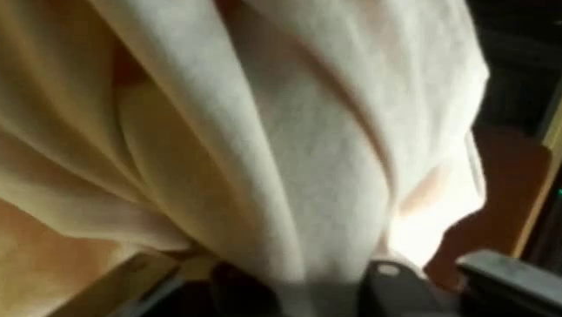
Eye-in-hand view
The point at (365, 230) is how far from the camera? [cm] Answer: Its depth is about 13.6 cm.
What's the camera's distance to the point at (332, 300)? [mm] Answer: Approximately 131 mm.
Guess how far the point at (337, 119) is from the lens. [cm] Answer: That's 13.6 cm.
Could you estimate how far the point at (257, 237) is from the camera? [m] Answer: It's about 0.127 m away.
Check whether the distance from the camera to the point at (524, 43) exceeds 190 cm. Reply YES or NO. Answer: YES
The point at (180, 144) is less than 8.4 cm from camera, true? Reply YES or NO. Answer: NO
